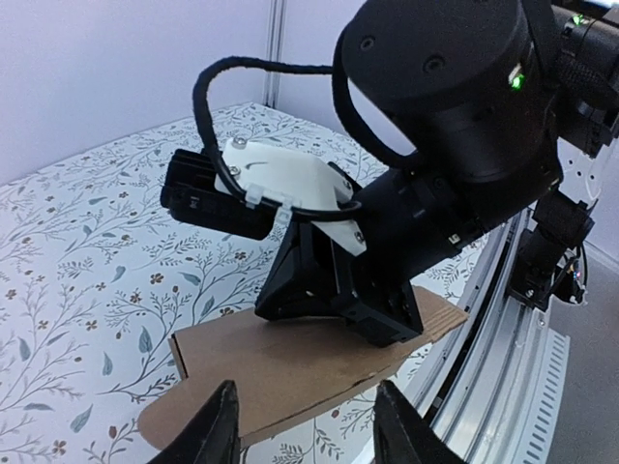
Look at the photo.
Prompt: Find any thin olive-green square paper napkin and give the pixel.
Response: thin olive-green square paper napkin not found

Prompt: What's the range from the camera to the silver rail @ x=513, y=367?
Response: 29.3 centimetres

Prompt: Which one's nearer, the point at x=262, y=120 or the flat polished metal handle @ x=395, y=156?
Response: flat polished metal handle not visible

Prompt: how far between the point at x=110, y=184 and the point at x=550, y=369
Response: 68.8 centimetres

